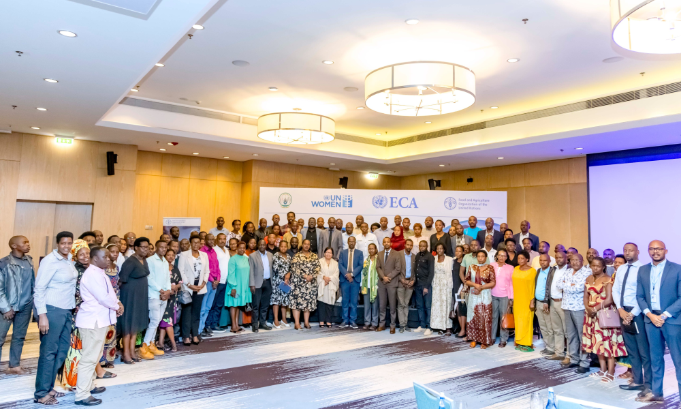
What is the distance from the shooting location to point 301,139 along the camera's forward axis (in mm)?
9406

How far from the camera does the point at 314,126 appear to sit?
8609 mm

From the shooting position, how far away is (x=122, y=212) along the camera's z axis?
10.6 metres

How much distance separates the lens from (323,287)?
8328 millimetres

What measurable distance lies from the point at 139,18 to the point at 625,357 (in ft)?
22.5

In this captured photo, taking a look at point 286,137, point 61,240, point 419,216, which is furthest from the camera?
point 419,216

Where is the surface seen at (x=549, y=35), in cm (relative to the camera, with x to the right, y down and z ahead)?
(285, -230, 602)

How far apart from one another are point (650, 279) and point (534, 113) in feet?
18.1

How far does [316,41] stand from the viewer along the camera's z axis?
6.30 m

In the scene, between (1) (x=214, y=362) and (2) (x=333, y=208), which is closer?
(1) (x=214, y=362)

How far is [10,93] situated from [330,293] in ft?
19.7

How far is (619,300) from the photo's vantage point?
17.0 feet

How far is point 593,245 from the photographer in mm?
10523

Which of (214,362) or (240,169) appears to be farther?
(240,169)

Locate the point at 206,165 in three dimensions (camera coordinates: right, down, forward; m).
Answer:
(-3.80, -1.09, 12.51)

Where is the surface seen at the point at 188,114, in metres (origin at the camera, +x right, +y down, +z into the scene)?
(-3.39, -2.01, 9.87)

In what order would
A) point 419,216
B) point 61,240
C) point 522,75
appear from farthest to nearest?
point 419,216 → point 522,75 → point 61,240

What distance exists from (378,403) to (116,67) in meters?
4.94

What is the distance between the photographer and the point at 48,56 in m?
5.06

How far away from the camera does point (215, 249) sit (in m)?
7.63

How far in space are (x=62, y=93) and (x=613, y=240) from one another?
11.3 m

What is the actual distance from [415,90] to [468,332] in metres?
4.40
